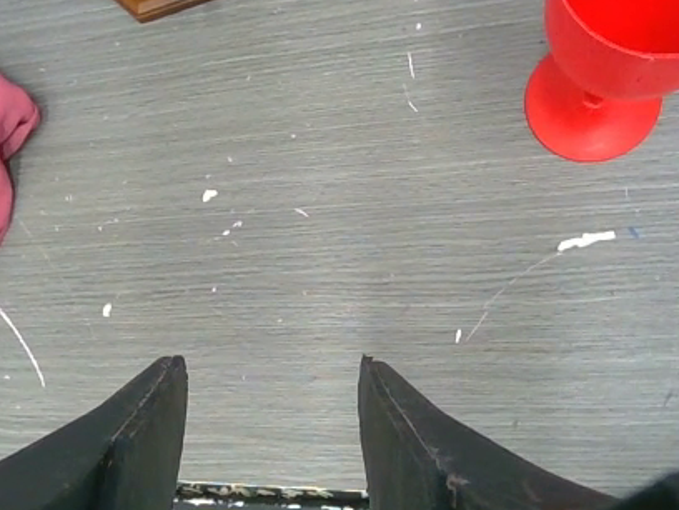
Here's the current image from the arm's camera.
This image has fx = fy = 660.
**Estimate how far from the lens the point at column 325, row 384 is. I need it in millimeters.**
The camera is 409 mm from the point at column 325, row 384.

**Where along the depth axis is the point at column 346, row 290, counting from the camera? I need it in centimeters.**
Depth: 41.3 cm.

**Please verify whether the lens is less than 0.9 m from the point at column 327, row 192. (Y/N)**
Y

